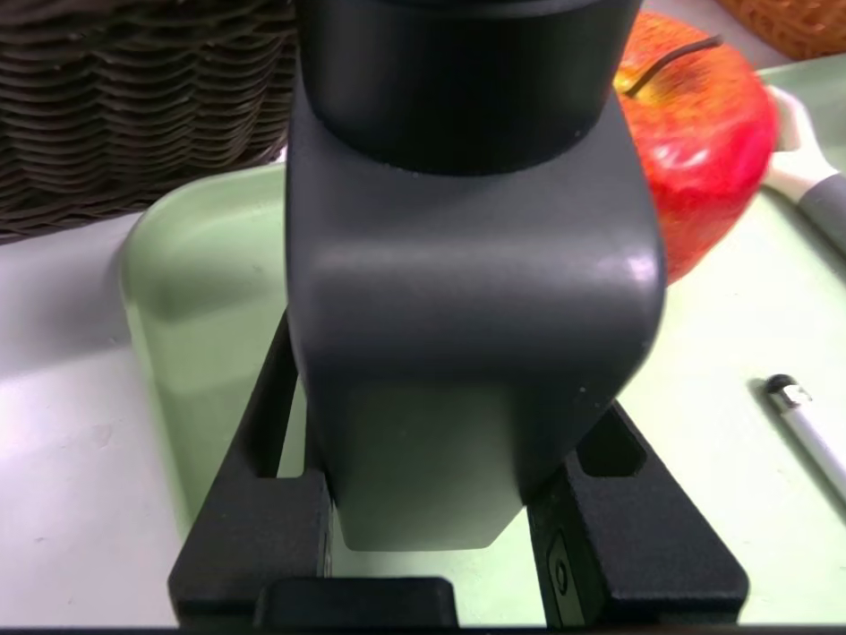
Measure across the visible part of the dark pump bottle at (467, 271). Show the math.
True size ≈ 3.5 cm
Edge pixels: (287, 271), (664, 271)
Size in pixels = 664 - 287 = 377 px
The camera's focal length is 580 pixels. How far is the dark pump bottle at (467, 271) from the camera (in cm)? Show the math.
Distance from the camera = focal length * true size / size in pixels = 580 * 3.5 / 377 = 5.4 cm
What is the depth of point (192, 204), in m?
0.18
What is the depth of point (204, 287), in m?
0.17
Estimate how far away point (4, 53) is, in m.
0.10
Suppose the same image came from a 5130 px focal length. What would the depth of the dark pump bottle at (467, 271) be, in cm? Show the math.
Distance from the camera = focal length * true size / size in pixels = 5130 * 3.5 / 377 = 47.6 cm
